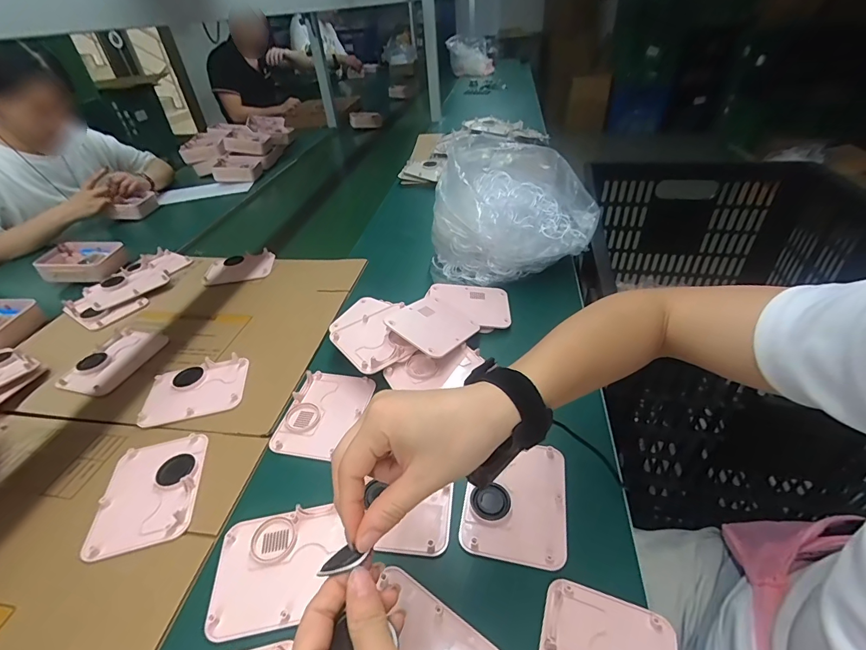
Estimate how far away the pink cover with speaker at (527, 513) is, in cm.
40.7
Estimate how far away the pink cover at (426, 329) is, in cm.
56.7
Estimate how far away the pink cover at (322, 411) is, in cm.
50.7
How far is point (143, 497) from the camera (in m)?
0.423
